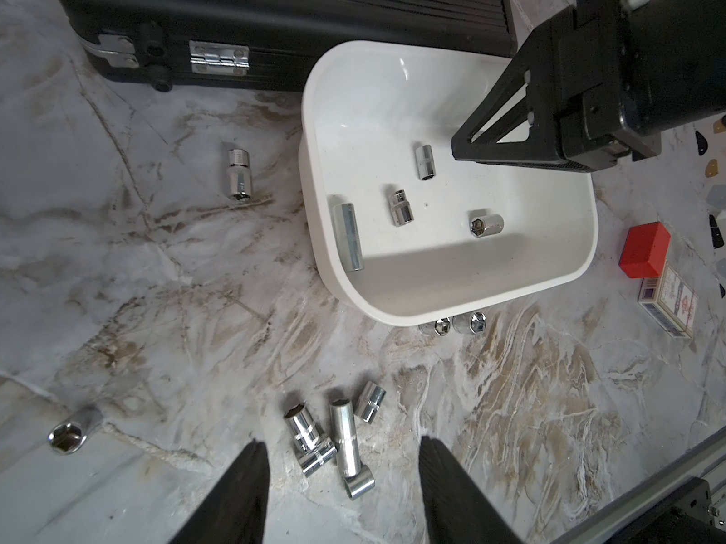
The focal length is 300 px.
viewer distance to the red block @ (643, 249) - 0.384 meters
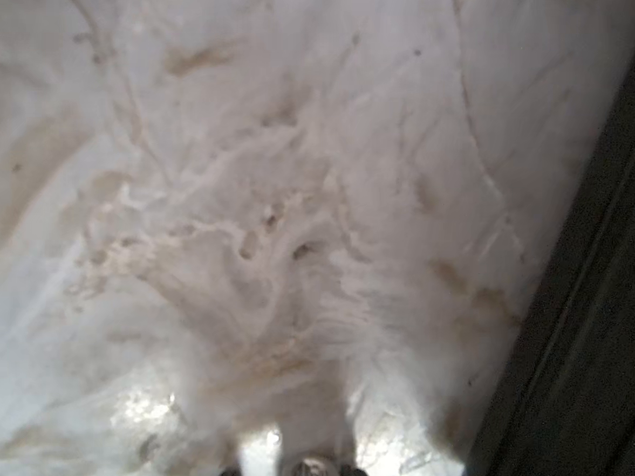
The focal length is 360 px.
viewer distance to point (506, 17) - 0.075 meters
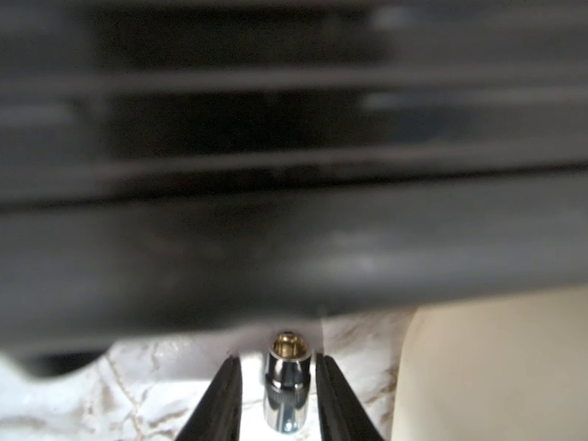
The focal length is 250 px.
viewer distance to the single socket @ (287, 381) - 0.084 meters
